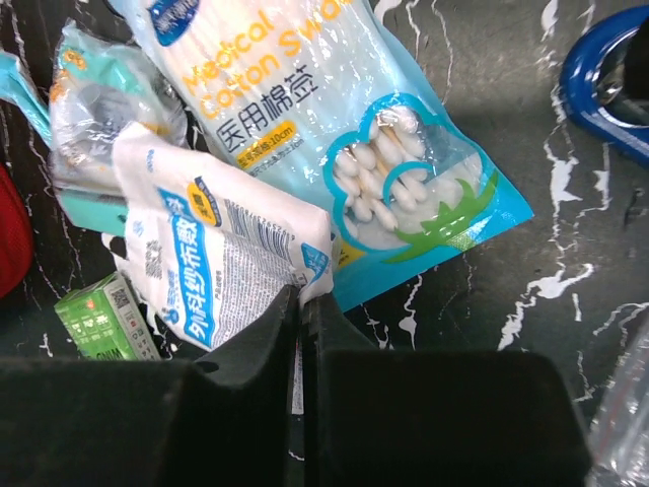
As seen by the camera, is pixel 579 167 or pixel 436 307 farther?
pixel 436 307

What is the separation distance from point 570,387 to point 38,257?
0.26 metres

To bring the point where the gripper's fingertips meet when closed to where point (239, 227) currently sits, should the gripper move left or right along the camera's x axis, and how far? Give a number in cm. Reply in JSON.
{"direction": "left", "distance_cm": 2.2}

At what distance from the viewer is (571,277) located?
14.6cm

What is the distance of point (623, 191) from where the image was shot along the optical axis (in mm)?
134

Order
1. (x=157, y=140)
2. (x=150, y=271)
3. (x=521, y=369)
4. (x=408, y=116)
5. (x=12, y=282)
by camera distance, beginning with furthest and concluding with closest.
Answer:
(x=12, y=282)
(x=150, y=271)
(x=157, y=140)
(x=408, y=116)
(x=521, y=369)

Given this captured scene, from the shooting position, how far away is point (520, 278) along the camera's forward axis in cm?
15.1

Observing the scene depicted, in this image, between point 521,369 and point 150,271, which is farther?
point 150,271

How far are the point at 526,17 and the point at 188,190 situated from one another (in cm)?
12.8

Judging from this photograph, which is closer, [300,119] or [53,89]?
[300,119]

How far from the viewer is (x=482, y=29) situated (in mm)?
132

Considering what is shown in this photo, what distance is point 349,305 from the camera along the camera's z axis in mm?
163

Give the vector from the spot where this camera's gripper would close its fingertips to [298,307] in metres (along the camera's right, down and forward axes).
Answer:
(-0.001, 0.003, -0.019)

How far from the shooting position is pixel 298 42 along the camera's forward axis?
134mm

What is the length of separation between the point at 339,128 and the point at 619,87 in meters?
0.09

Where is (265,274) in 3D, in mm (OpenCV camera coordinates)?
(-23, 10, 150)

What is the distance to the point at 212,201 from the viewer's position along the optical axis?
0.14m

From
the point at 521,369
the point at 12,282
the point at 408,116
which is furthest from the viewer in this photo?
the point at 12,282

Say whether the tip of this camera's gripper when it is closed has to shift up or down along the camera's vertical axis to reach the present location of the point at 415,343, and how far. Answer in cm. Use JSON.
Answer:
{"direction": "down", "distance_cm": 2.4}

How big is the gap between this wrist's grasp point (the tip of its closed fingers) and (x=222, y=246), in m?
0.04

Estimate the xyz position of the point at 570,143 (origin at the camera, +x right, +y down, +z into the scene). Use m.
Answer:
(0.083, -0.035, 0.134)

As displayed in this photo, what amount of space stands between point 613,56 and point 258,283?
0.14 metres

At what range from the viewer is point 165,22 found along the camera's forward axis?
0.474ft

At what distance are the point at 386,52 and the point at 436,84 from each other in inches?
0.93

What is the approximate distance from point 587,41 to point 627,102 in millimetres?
23

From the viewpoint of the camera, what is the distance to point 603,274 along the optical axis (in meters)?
0.14

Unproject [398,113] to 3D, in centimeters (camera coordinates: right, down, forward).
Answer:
(2.4, -4.4, 13.1)
